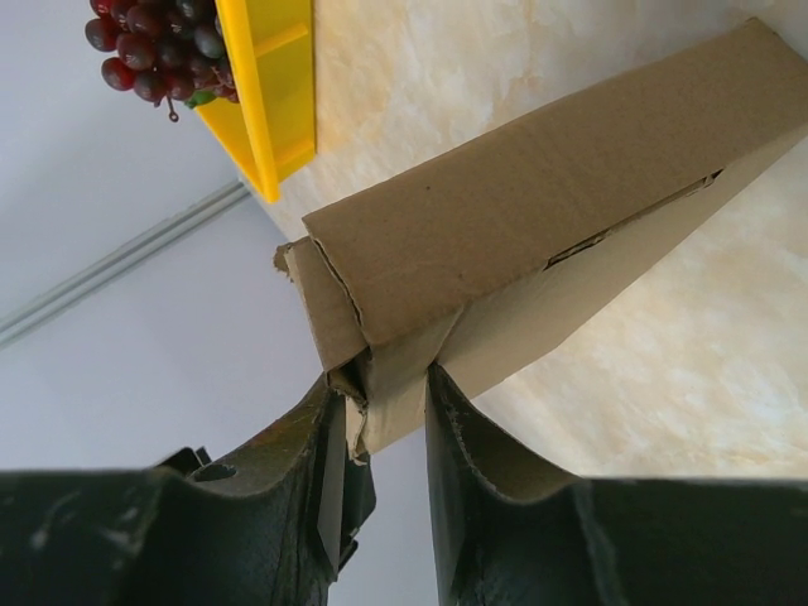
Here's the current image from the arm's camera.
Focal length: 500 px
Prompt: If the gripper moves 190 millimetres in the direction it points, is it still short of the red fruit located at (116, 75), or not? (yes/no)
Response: Yes.

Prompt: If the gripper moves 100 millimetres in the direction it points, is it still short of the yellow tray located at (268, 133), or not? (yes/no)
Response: Yes.

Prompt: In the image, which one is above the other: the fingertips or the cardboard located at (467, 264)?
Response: The cardboard located at (467, 264).

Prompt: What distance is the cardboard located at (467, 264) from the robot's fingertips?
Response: 6 centimetres.

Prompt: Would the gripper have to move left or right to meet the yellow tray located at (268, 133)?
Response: Left.

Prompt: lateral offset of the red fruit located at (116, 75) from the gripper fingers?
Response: 18 centimetres left.

